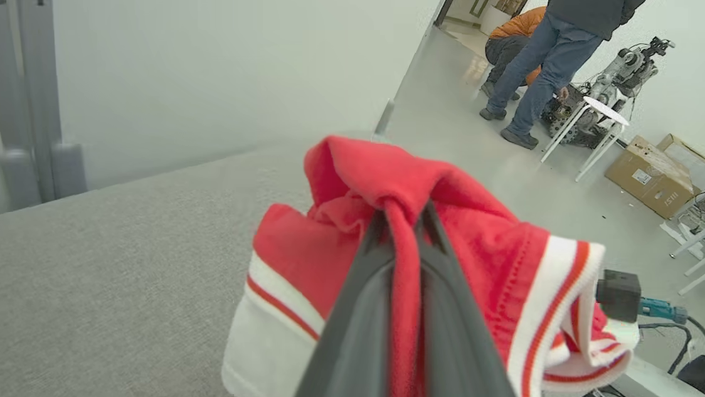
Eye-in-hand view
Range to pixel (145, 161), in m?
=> 0.757
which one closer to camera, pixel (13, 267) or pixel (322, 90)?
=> pixel (13, 267)
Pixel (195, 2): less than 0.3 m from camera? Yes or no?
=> no
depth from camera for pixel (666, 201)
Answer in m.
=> 2.592
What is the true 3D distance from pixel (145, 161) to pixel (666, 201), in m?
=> 3.588
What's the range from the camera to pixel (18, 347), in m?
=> 0.278
